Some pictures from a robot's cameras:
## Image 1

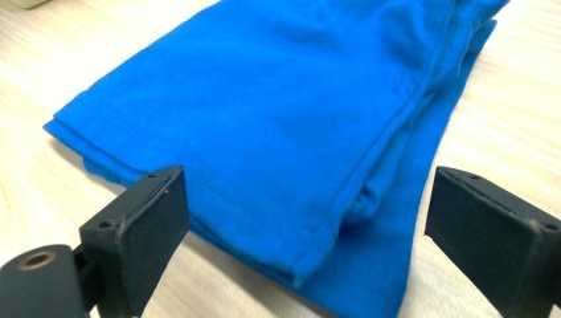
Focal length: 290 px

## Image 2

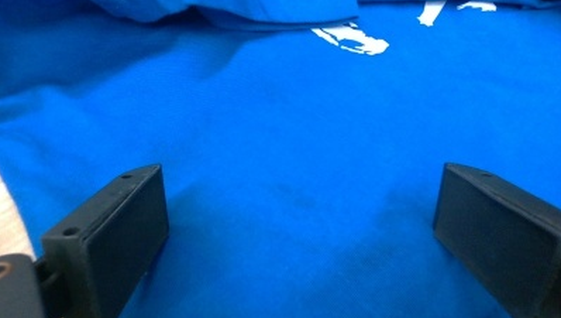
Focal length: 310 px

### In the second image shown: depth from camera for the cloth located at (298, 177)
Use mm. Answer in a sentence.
The range from the camera to the cloth located at (298, 177) is 107 mm.

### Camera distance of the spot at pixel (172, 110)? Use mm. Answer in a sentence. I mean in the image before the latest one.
The z-distance from the camera to the spot at pixel (172, 110) is 139 mm.

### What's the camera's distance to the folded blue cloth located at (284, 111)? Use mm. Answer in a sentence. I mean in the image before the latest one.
Judging by eye, the folded blue cloth located at (284, 111) is 136 mm from the camera.

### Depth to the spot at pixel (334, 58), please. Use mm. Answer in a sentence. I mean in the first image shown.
Measured from the camera, the spot at pixel (334, 58) is 159 mm away.

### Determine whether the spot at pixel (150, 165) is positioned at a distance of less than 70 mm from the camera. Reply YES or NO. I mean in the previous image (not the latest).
NO

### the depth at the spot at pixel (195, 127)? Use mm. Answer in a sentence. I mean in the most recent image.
The depth at the spot at pixel (195, 127) is 116 mm.

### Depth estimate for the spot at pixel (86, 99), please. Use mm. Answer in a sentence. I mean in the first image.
Judging by eye, the spot at pixel (86, 99) is 141 mm from the camera.

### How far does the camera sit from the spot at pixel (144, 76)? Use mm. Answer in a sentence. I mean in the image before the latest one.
Judging by eye, the spot at pixel (144, 76) is 152 mm from the camera.

